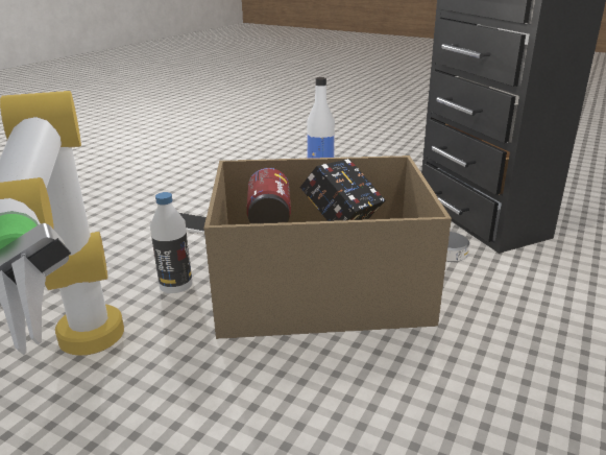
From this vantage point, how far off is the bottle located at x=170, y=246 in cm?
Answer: approximately 105.2 centimeters
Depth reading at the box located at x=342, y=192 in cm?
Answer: approximately 99.6 centimeters
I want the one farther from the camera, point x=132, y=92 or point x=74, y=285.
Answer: point x=132, y=92
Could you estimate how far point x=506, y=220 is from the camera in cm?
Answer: approximately 117.8 centimeters
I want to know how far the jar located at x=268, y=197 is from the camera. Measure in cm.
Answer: approximately 97.0 centimeters
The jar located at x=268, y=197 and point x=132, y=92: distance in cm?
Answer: approximately 182.3 centimeters
